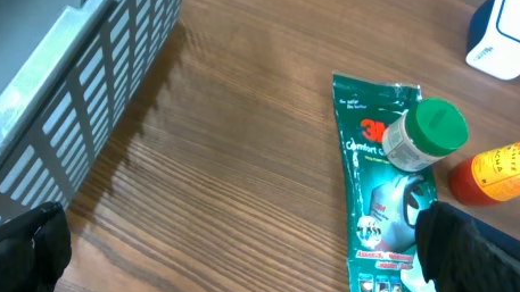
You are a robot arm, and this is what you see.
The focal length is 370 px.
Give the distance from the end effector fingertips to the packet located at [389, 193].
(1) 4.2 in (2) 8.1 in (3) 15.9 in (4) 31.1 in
3
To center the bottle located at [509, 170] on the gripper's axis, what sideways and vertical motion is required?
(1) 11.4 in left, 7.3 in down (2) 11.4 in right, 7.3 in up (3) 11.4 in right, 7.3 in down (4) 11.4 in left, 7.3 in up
3
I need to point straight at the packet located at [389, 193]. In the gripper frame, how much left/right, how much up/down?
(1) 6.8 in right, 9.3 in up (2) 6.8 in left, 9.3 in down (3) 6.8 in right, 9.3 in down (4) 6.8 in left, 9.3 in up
3
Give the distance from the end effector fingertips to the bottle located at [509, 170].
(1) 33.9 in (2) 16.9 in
2
